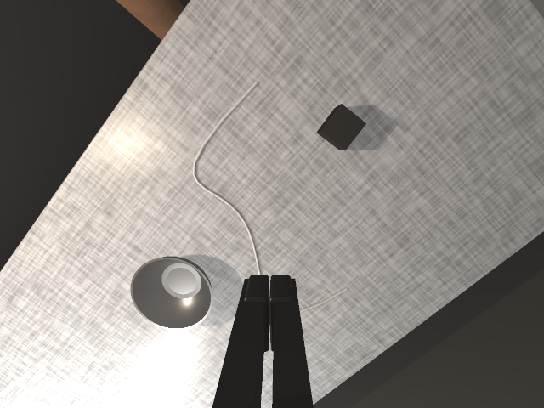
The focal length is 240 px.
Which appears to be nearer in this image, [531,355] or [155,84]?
[155,84]

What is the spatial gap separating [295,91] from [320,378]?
471mm

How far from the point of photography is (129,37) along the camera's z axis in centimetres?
59.6

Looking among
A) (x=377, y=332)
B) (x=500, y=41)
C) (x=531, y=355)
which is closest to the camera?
(x=500, y=41)

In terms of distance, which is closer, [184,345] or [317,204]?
[317,204]

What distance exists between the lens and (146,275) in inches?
14.19

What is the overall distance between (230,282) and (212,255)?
0.175 ft

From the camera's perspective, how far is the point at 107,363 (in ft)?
1.415

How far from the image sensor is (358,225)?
13.92 inches

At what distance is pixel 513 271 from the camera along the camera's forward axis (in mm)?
539

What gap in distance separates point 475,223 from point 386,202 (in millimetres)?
134

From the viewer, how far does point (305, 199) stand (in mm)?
346

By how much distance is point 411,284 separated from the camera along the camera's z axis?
37.4 cm

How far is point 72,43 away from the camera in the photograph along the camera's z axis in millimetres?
493

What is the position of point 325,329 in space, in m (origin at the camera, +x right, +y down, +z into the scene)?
(0.088, 0.208, 0.399)

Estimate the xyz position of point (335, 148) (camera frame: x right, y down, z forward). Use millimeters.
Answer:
(86, -76, 328)

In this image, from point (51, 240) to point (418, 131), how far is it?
22.09 inches

